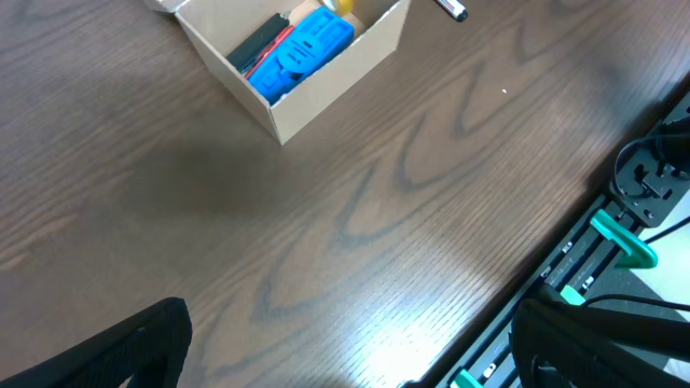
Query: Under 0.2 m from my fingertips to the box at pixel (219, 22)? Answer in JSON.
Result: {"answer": false}
